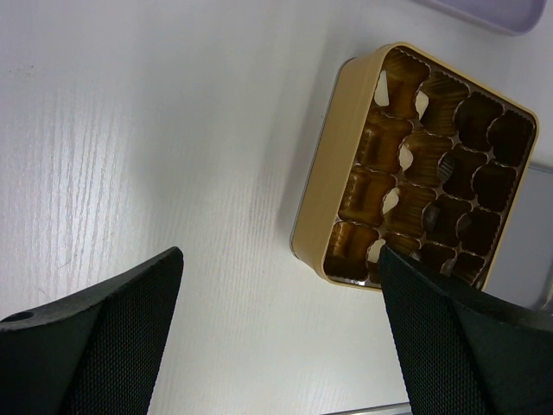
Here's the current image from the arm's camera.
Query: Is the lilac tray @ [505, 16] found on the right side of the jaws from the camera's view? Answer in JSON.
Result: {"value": true}
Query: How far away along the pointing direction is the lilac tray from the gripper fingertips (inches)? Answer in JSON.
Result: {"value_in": 11}
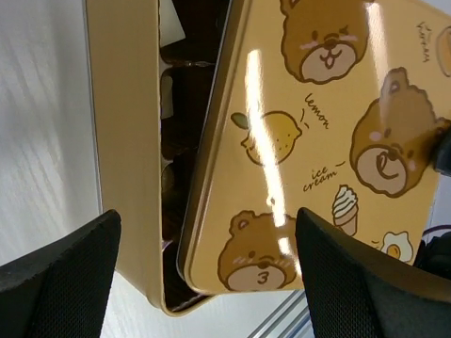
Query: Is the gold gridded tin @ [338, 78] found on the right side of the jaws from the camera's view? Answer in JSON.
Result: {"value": true}
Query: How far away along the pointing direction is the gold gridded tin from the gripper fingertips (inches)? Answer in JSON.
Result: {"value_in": 3}
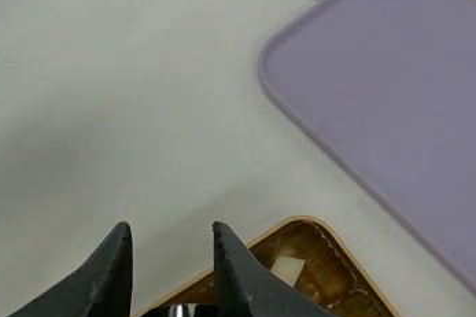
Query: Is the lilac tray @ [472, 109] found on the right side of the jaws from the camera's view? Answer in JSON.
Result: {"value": true}
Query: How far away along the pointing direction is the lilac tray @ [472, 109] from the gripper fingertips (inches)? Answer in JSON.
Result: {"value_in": 7}
